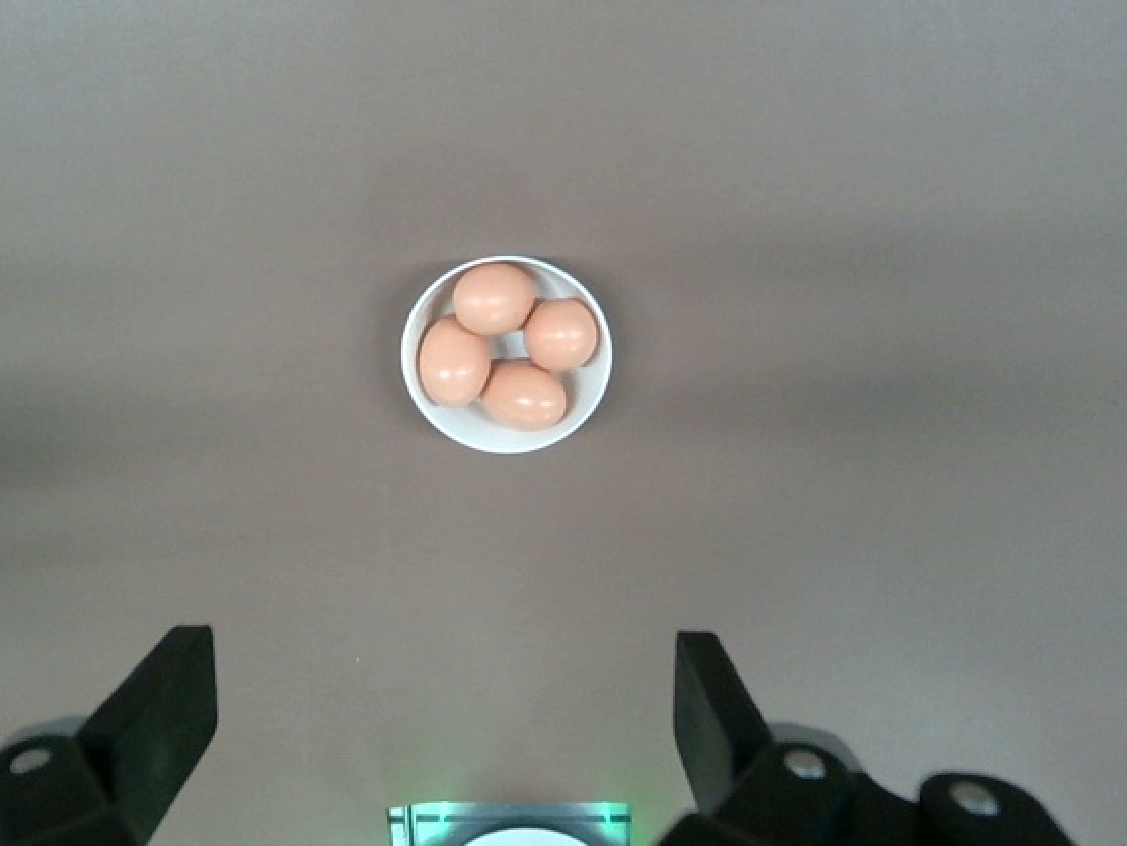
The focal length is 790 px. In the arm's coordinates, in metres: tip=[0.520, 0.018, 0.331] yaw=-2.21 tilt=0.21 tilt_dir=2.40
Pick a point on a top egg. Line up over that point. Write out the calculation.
Top egg: at (491, 293)
Where the gripper would land: (488, 309)
Gap right in the image ≈ 0.001 m
Gap up in the image ≈ 0.008 m
Image right, in the arm's axes = (cos(yaw), sin(yaw)) = (cos(-2.21), sin(-2.21)) = (-0.597, -0.803)
Image up, in the arm's axes = (-sin(yaw), cos(yaw)) = (0.803, -0.597)
Move = gap right * image right + gap up * image up = 0.001 * (-0.597, -0.803) + 0.008 * (0.803, -0.597) = (0.006, -0.006) m
New position = tip + move = (0.520, 0.018) + (0.006, -0.006) = (0.526, 0.012) m
Distance to move = sqrt(0.006^2 + (-0.006)^2) = 0.008 m
Lined up before the move (within 0.02 m)? 0.008 < 0.02, so yes
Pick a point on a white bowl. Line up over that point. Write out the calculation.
White bowl: at (465, 425)
Where the gripper would land: (488, 309)
Gap right in the image ≈ -0.016 m
Gap up in the image ≈ -0.076 m
Image right, in the arm's axes = (cos(yaw), sin(yaw)) = (cos(-2.21), sin(-2.21)) = (-0.597, -0.803)
Image up, in the arm's axes = (-sin(yaw), cos(yaw)) = (0.803, -0.597)
Move = gap right * image right + gap up * image up = -0.016 * (-0.597, -0.803) + (-0.076) * (0.803, -0.597) = (-0.051, 0.058) m
New position = tip + move = (0.520, 0.018) + (-0.051, 0.058) = (0.469, 0.076) m
Distance to move = sqrt((-0.051)^2 + 0.058^2) = 0.077 m
Lined up before the move (within 0.02 m)? 0.077 >= 0.02, so no
